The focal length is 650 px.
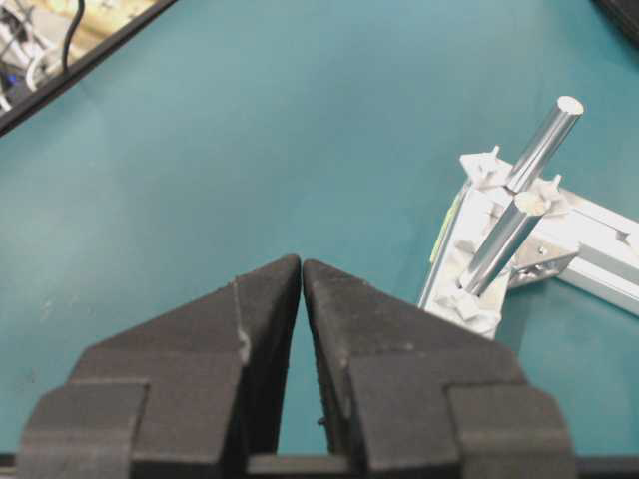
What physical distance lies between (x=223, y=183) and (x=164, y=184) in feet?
0.09

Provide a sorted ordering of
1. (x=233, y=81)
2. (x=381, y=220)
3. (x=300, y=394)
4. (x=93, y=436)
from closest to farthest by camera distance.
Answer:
(x=93, y=436) → (x=300, y=394) → (x=381, y=220) → (x=233, y=81)

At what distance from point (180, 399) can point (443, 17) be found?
0.44 m

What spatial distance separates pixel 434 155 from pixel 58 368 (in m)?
0.23

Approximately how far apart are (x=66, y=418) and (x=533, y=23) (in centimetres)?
49.9

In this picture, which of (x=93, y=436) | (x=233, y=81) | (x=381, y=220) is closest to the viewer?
(x=93, y=436)

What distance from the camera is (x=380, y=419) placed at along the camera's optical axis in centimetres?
7.4

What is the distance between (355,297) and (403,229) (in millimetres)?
219

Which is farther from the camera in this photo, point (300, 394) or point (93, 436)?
point (300, 394)

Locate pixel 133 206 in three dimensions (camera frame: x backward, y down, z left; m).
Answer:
(-0.298, -0.020, 0.084)

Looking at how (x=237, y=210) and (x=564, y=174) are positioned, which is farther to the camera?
(x=564, y=174)

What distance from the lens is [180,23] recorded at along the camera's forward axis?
1.289 ft

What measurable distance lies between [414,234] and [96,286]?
0.15 metres

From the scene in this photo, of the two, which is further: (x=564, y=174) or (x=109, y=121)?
(x=564, y=174)

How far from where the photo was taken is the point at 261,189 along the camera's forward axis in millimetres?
321

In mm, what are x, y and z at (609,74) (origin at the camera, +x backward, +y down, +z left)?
(-470, -127, -213)

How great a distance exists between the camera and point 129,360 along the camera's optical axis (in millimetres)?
82

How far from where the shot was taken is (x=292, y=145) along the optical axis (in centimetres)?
34.5

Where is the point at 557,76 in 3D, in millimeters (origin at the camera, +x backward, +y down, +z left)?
(-450, -120, -168)

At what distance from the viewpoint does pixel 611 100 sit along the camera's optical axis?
447 mm

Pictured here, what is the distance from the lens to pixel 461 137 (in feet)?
1.25

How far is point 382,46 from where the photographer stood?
1.390ft

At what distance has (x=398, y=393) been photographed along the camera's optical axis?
7.8 cm
